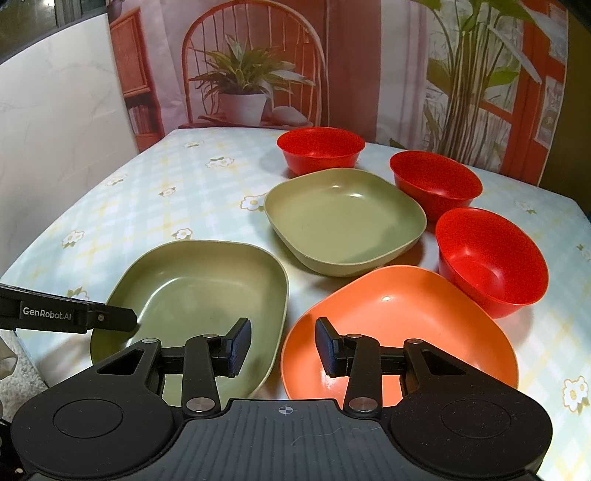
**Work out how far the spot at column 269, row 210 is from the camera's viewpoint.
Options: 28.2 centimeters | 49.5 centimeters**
28.2 centimeters

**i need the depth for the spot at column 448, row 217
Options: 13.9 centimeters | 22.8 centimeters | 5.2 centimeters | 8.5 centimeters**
22.8 centimeters

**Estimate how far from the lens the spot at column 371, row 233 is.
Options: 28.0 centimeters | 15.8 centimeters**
28.0 centimeters

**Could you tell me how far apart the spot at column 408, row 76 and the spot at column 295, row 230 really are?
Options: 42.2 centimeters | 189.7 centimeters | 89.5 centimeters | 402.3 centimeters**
42.2 centimeters

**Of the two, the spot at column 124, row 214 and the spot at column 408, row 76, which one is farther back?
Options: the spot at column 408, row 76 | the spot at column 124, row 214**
the spot at column 408, row 76

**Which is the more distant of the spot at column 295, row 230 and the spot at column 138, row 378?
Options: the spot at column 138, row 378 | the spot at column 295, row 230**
the spot at column 295, row 230

